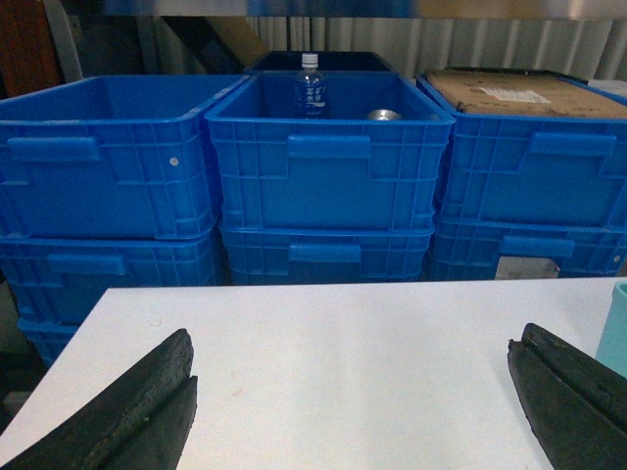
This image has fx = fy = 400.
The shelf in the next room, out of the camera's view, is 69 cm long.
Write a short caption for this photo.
Stacked blue crates stand behind a white tabletop, with two dark gripper fingers in the foreground.
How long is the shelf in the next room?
The shelf in the next room is 69 cm long.
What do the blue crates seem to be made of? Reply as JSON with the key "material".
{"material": "plastic"}
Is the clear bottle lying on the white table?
No, it isn't.
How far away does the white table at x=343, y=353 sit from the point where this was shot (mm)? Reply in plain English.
Somewhere near 434 millimetres.
